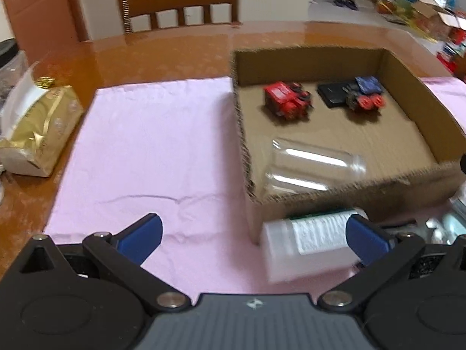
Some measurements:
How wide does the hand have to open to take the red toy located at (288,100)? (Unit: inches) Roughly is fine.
roughly 2 in
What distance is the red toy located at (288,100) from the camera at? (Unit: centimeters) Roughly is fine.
roughly 34 cm
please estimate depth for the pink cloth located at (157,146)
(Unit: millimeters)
roughly 340 mm
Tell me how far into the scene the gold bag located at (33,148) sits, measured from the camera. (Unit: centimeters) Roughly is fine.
roughly 27 cm
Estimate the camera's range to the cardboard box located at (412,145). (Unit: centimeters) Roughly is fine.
roughly 33 cm
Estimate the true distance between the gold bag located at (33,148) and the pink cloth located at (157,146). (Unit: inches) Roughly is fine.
roughly 7 in
